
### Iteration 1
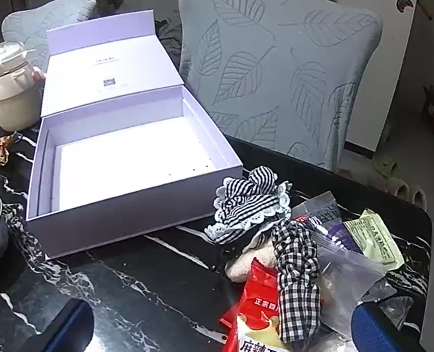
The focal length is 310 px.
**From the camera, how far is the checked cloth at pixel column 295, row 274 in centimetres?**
19.6


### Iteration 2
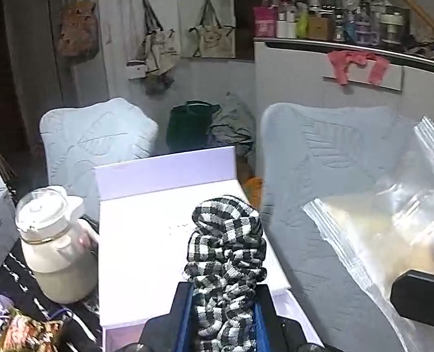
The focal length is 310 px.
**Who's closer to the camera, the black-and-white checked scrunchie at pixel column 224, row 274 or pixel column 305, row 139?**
black-and-white checked scrunchie at pixel column 224, row 274


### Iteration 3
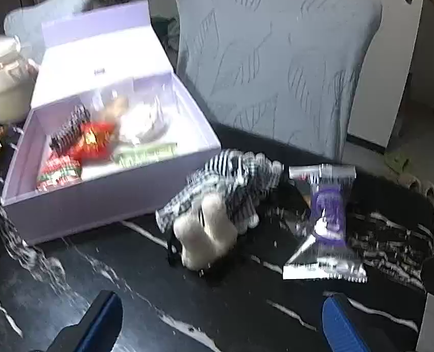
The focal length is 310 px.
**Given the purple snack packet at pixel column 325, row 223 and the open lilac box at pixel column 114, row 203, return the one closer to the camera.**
purple snack packet

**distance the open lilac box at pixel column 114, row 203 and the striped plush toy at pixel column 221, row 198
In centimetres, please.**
11.6

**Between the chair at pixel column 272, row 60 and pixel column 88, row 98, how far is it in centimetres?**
36.5

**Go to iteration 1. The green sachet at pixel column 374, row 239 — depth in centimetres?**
29.1

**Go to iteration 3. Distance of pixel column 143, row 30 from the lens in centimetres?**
56.9

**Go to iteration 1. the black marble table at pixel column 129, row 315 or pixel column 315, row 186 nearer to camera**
black marble table at pixel column 129, row 315

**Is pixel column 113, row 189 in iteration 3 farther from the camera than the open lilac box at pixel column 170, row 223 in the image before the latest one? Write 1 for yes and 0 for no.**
0

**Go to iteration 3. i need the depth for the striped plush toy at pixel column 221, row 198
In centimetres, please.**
23.2

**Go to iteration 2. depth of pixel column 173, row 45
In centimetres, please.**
204.2

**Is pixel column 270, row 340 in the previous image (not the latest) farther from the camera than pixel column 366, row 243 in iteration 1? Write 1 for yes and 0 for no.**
0

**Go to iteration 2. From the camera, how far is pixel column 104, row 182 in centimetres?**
46.3

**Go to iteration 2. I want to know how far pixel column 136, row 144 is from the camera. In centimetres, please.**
48.2

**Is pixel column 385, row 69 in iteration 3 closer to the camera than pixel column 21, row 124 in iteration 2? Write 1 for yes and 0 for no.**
1

